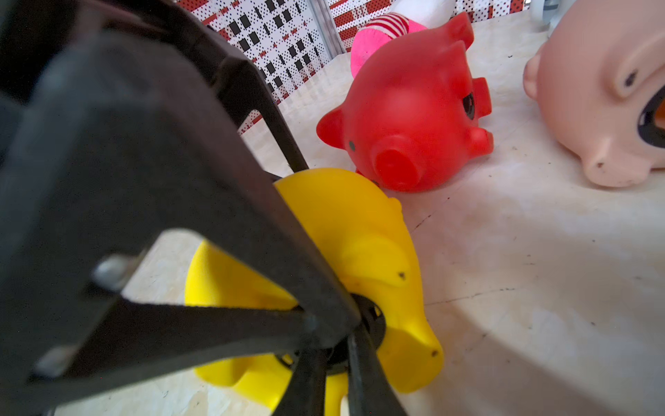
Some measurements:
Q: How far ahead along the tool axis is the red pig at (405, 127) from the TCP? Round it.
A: About 0.09 m
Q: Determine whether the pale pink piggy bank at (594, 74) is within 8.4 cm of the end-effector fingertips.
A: No
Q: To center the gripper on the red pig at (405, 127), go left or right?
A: Right
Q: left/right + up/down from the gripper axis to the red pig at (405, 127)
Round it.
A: Right by 0.04 m / up by 0.06 m
